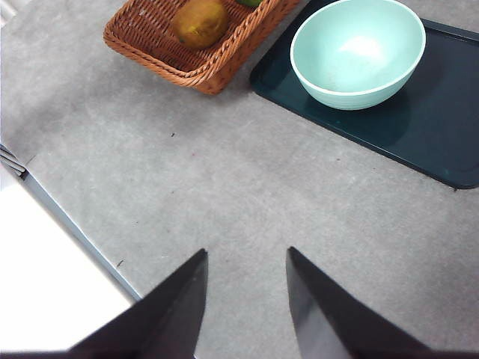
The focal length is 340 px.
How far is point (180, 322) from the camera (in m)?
0.088
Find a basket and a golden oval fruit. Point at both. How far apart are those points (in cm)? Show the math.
Basket: pixel (218, 64), depth: about 35.2 cm
Golden oval fruit: pixel (200, 21), depth: about 40.5 cm
Offset in the image plane: about 7.4 cm
Depth offset = 40.5 - 35.2 = 5.3 cm
Total distance = sqrt(offset in the image plane^2 + depth offset^2) = sqrt(7.4^2 + 5.3^2) = 9.1 cm
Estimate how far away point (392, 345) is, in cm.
6.7
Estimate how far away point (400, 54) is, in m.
0.337
